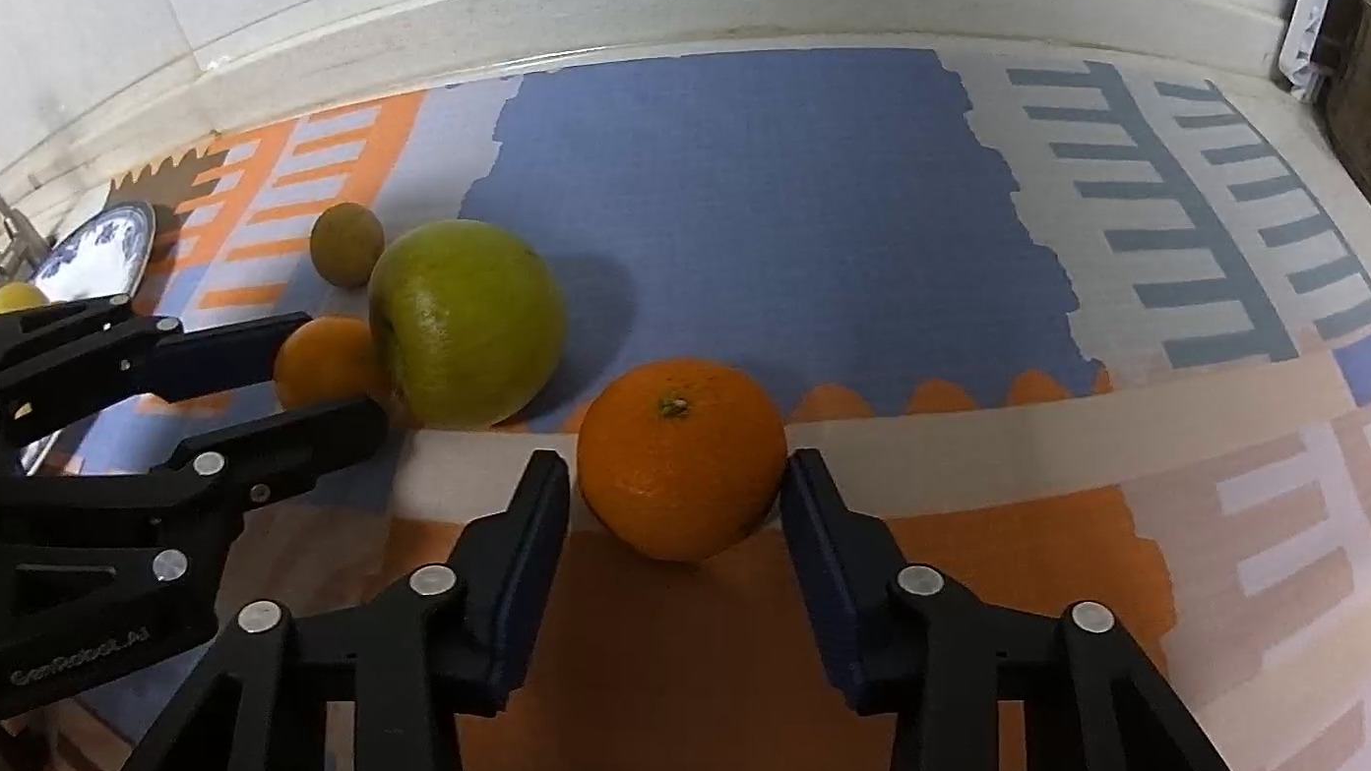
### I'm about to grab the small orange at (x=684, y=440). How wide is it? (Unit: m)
0.04 m

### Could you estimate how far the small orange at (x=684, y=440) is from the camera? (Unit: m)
0.10 m

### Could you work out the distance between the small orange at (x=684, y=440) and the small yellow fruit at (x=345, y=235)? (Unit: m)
0.14 m

